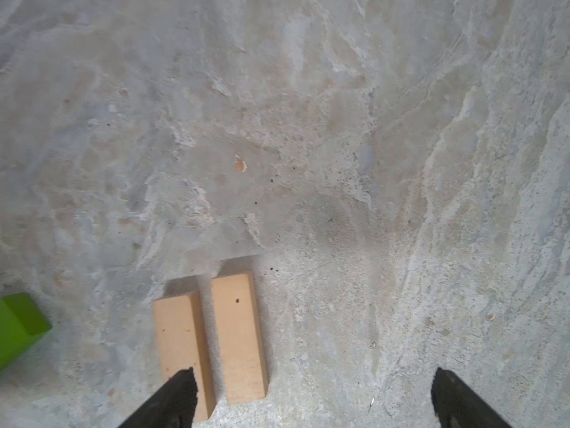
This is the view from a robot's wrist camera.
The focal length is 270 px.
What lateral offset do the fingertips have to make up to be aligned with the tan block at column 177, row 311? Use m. left 0.084 m
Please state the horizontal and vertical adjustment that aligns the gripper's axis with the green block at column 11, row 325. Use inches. left 7.3 in, down 1.3 in
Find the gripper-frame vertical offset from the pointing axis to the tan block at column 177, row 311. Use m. down 0.029 m
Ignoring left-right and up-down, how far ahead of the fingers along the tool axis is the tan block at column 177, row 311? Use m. 0.069 m
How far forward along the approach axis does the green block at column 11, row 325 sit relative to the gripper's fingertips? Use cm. 6.4 cm
